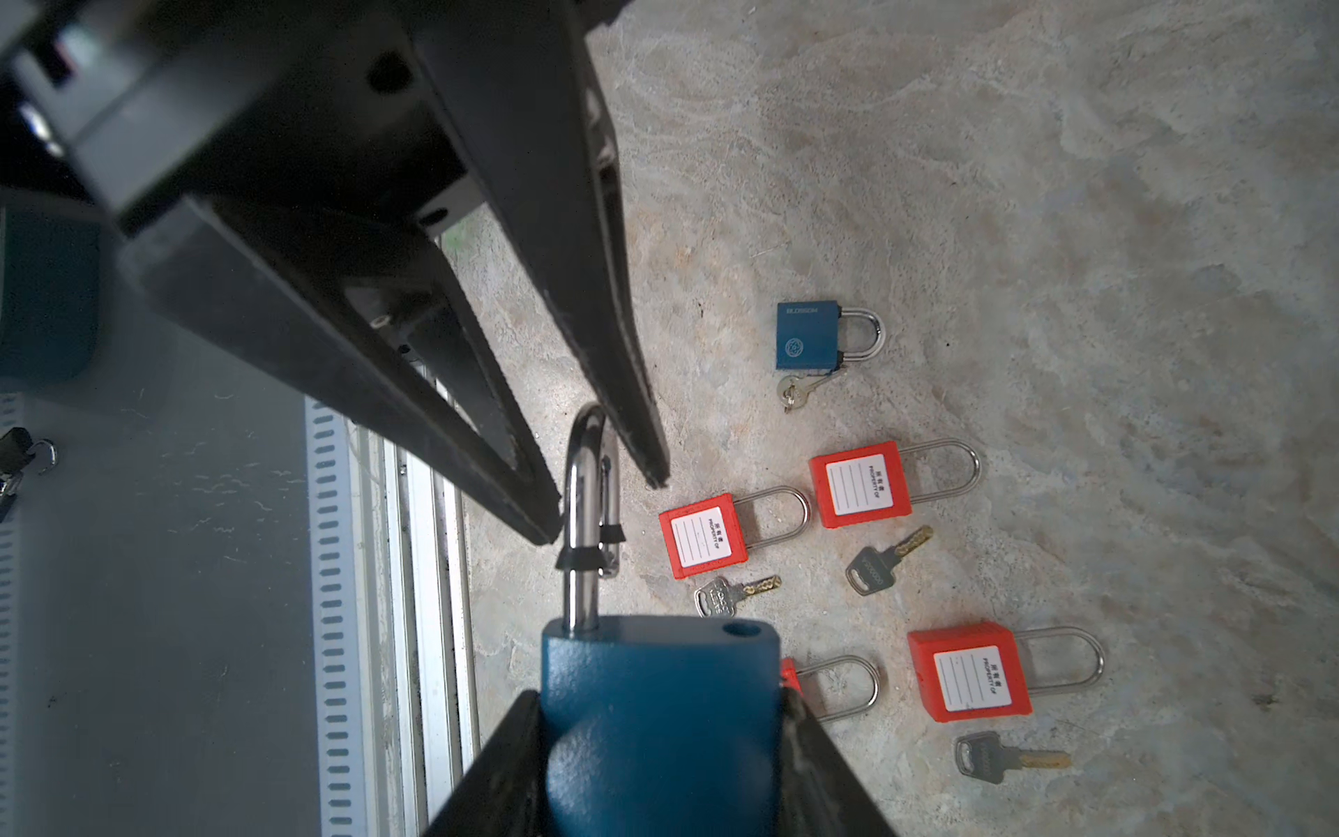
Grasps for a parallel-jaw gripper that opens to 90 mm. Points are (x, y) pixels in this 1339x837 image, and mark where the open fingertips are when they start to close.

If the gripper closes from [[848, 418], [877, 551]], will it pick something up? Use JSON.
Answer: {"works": true}

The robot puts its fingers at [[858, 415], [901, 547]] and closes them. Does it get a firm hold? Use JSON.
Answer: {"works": true}

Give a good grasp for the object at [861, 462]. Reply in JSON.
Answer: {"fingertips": [[794, 497], [916, 472]]}

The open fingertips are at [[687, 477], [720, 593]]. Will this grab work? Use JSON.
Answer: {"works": true}

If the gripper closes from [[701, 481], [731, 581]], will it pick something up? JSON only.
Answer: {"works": true}

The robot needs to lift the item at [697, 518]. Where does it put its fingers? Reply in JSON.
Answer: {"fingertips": [[654, 548], [758, 518]]}

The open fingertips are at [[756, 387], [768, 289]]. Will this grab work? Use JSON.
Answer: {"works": false, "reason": "slips"}

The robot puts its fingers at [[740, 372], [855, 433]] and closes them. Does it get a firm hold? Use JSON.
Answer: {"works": false, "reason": "misses"}

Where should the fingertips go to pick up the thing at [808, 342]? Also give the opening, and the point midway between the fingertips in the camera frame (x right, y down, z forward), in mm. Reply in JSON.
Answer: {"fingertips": [[826, 391], [832, 289]], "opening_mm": 59, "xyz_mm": [111, -63, 285]}

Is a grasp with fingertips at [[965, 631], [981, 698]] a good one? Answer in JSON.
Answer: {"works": false, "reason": "too_narrow"}

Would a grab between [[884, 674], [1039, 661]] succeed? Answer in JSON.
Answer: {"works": true}

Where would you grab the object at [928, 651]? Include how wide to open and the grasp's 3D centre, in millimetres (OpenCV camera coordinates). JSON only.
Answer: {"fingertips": [[893, 675], [1029, 657]], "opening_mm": 68, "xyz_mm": [171, 109, 256]}

